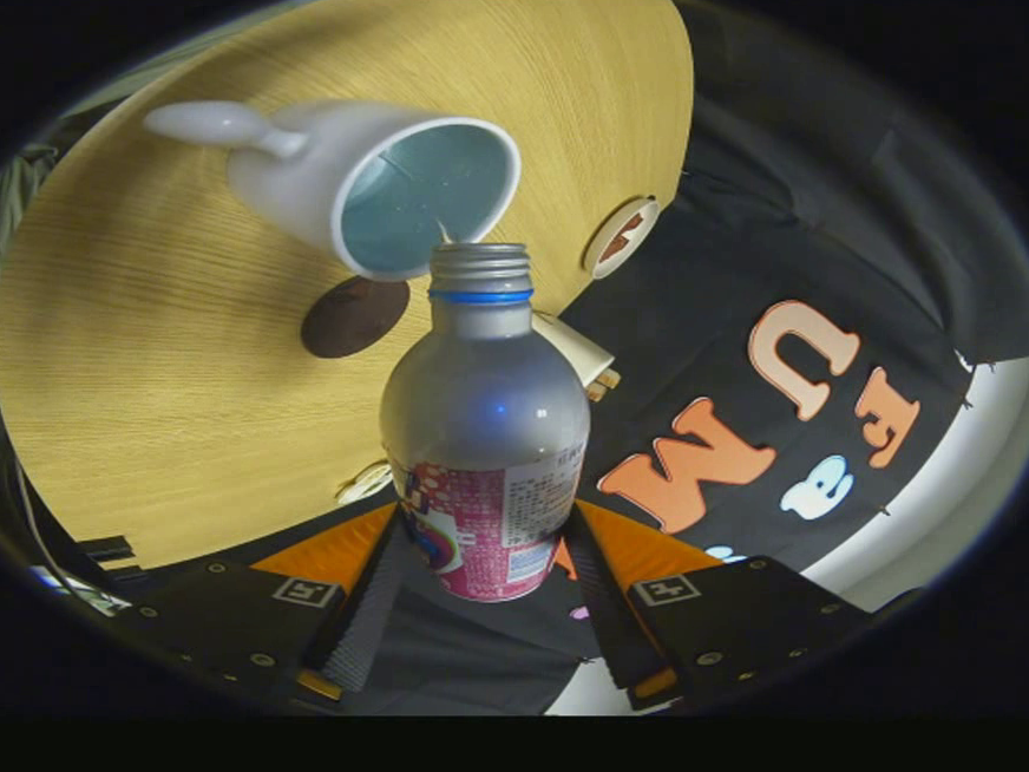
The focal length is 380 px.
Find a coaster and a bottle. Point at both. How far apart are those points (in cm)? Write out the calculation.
Coaster: at (353, 316), depth ≈ 28.2 cm
Bottle: at (486, 426), depth ≈ 9.8 cm
Gap across the image ≈ 11.6 cm
Depth gap = 28.2 − 9.8 = 18.4 cm
Straight-line distance = √(gap across the image² + depth gap²) = √(11.6² + 18.4²) = 21.8 cm
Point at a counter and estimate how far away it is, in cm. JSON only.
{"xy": [184, 344], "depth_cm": 17.2}
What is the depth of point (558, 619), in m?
0.674
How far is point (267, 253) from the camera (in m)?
0.183
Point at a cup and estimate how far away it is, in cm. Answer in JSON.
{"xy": [373, 184], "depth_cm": 15.5}
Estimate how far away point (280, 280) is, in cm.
20.4
